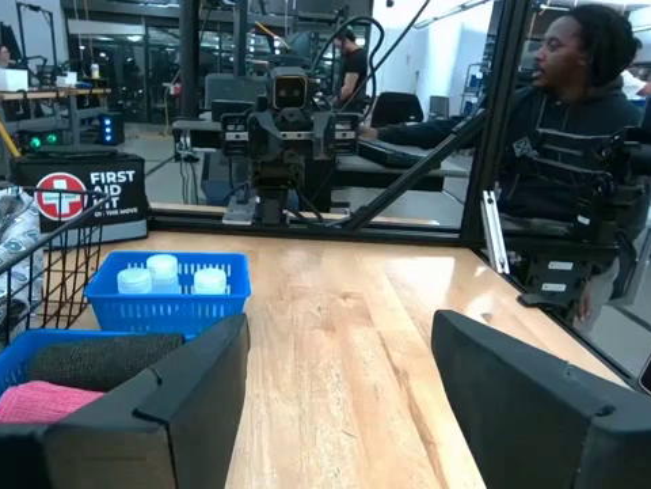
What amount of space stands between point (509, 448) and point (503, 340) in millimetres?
20

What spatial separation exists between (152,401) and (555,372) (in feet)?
0.21

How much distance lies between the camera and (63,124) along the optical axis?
351.0 cm

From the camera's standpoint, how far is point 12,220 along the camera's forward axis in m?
0.37

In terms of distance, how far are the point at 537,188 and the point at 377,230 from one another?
0.35 metres

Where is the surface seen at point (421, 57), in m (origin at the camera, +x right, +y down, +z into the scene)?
(0.858, -1.687, 4.027)

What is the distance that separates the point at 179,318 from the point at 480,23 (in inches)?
160.78

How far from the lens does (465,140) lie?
731mm

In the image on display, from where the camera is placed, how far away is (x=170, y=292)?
1.429ft

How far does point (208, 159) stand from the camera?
120.6 cm

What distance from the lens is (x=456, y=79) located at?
3907mm

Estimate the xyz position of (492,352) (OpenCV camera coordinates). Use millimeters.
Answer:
(30, 20, 81)

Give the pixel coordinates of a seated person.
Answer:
[570, 124]

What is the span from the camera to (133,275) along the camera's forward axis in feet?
1.35

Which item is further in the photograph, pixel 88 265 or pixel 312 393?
pixel 88 265

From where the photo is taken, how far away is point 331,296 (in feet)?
1.82

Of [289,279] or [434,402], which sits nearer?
[434,402]

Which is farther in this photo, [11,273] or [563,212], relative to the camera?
[563,212]
